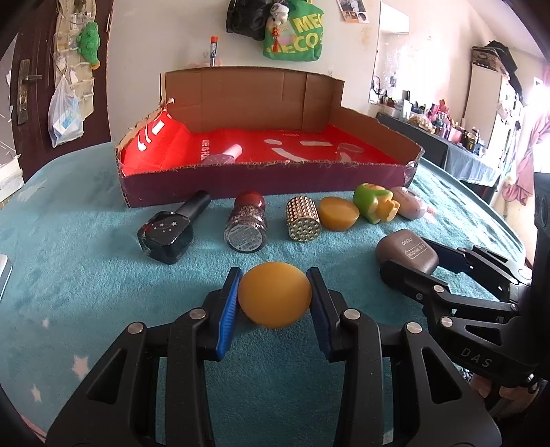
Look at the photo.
Prompt: Farther one, the dark nail polish bottle or the pale pink cap at (235, 151)?
A: the dark nail polish bottle
B: the pale pink cap
Response: B

Prompt: Jaw opening for the gold studded cylinder?
A: 1.1 centimeters
B: 2.5 centimeters
Response: B

Prompt: Compare the depth of the gold studded cylinder and the cardboard tray; which is closer to the camera?
A: the cardboard tray
B: the gold studded cylinder
Response: B

Prompt: Compute the real length of the gold studded cylinder.
A: 3.8 centimeters
B: 2.0 centimeters
C: 1.1 centimeters
Response: A

Prompt: Find the distance between the red cap at (250, 200) and the camera.
A: 35.3 centimeters
B: 51.4 centimeters
C: 24.2 centimeters
D: 16.6 centimeters
Response: D

